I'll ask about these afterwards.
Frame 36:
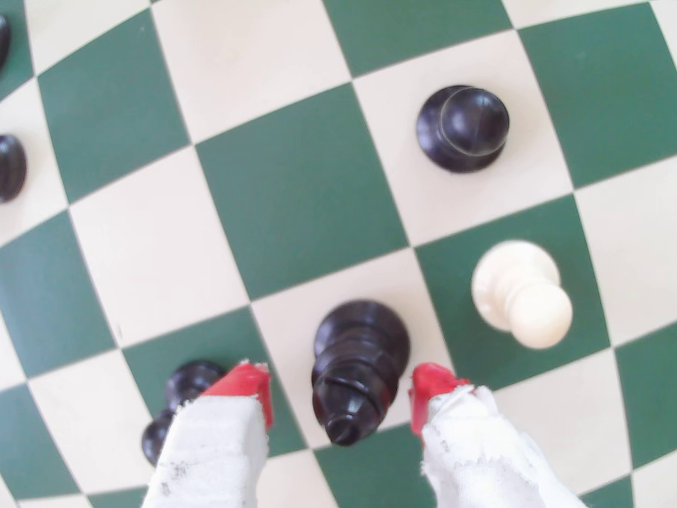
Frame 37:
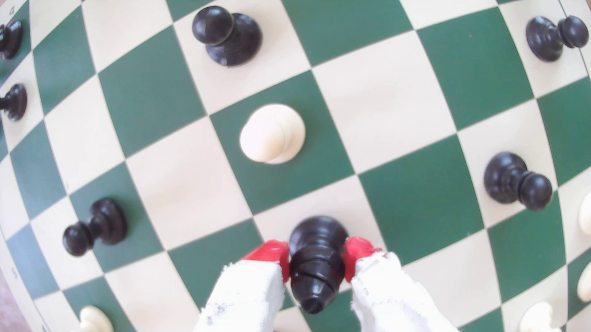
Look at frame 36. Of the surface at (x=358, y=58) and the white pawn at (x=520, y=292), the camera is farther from the surface at (x=358, y=58).
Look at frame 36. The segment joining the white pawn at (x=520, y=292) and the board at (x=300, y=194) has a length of 2.0 in.
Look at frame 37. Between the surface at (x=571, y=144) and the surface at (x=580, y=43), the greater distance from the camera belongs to the surface at (x=571, y=144).
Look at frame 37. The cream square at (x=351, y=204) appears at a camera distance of 4.9 in.
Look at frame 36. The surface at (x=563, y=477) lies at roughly 4.9 in from the camera.
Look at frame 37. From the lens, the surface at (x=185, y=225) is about 5.0 in away.
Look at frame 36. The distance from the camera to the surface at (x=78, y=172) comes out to 5.0 in.
